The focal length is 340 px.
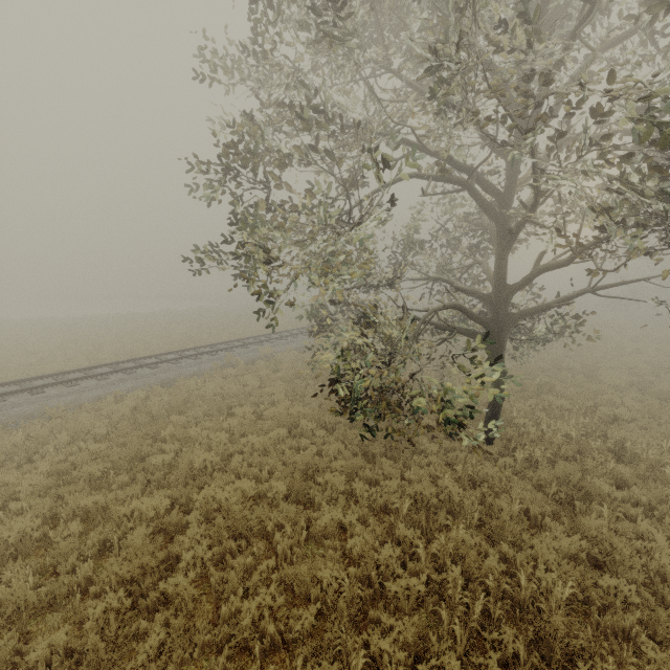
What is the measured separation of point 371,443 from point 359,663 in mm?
5743

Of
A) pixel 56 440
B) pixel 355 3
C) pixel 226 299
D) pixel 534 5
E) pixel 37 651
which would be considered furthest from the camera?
pixel 226 299

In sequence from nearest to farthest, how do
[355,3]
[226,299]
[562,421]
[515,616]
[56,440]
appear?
[515,616]
[355,3]
[56,440]
[562,421]
[226,299]

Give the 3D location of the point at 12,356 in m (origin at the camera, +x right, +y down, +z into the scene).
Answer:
(-19.36, 1.29, 20.08)

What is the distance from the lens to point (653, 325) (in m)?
30.7

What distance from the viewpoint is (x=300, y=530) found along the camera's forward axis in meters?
6.31

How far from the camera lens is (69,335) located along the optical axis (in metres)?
25.3

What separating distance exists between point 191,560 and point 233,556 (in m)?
0.80

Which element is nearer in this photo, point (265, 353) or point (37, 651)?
point (37, 651)

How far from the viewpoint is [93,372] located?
49.8 feet

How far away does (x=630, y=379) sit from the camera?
14.9 meters

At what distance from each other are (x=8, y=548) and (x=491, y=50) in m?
18.5

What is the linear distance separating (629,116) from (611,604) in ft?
22.5

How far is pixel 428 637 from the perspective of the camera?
4355mm

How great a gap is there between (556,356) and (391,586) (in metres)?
17.8

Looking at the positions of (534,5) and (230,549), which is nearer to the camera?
(230,549)

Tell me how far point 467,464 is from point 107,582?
7421 mm

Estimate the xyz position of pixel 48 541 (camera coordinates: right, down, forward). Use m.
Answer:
(-5.53, 3.99, 6.47)

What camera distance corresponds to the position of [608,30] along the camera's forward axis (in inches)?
285

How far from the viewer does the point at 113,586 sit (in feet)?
16.8

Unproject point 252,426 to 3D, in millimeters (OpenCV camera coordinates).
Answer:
(-2497, 2784, 10180)

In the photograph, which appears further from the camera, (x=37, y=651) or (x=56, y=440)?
(x=56, y=440)
